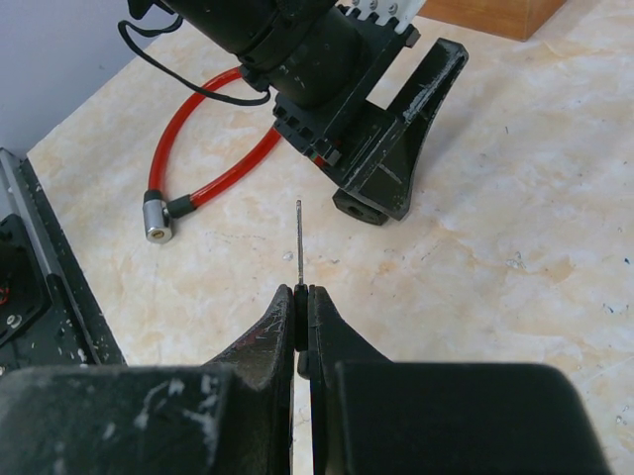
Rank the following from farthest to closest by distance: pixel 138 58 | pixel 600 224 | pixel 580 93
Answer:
pixel 138 58 → pixel 580 93 → pixel 600 224

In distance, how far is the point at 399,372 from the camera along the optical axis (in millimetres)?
34

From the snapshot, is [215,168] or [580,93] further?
[215,168]

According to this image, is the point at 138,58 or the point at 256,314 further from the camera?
the point at 138,58

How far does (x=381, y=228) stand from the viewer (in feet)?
1.02

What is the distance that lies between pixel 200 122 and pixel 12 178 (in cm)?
33.5

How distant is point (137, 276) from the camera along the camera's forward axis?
38.3 centimetres

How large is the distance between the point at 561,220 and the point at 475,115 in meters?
0.12

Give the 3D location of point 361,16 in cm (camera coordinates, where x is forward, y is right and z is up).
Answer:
(23.4, 2.7, 13.6)

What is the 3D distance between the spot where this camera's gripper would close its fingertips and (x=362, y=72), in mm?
135

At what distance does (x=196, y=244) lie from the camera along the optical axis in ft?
1.23

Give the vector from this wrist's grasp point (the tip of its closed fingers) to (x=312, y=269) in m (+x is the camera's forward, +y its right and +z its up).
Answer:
(0.165, 0.000, -0.003)

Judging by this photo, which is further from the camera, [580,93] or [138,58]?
[138,58]

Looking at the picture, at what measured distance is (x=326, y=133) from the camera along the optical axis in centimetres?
22.2

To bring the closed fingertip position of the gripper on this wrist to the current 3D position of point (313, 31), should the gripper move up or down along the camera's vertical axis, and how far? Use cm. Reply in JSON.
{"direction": "up", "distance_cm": 12.7}

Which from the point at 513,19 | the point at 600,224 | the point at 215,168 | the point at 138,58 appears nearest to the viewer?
the point at 600,224

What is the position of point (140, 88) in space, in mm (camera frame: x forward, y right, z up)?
(572, -262, 226)

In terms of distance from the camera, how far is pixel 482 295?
25.7 cm

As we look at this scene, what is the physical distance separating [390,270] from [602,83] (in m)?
0.22

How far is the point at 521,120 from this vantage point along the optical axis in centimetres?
31.2

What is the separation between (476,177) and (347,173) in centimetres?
13.1

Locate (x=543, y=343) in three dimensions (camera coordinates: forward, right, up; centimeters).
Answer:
(23.1, 13.6, -6.2)

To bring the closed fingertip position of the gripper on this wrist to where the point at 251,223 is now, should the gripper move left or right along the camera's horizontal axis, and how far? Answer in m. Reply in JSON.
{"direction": "left", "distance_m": 0.058}

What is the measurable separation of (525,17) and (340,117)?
0.23 meters

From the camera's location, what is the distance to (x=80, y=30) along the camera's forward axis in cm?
62.4

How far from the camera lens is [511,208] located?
27.9 centimetres

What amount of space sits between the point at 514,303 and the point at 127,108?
55.7 cm
